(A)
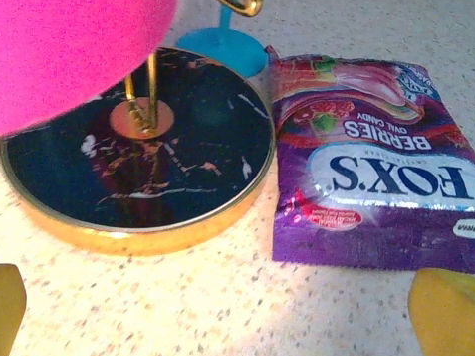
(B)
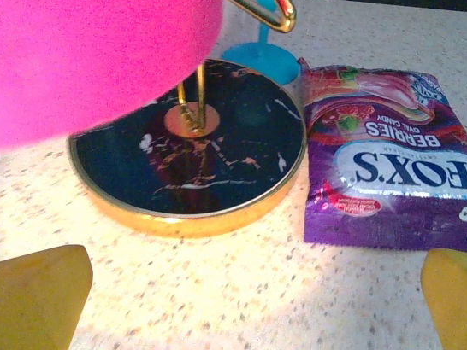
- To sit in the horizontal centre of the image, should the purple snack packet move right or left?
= left
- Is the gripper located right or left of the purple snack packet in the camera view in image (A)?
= left
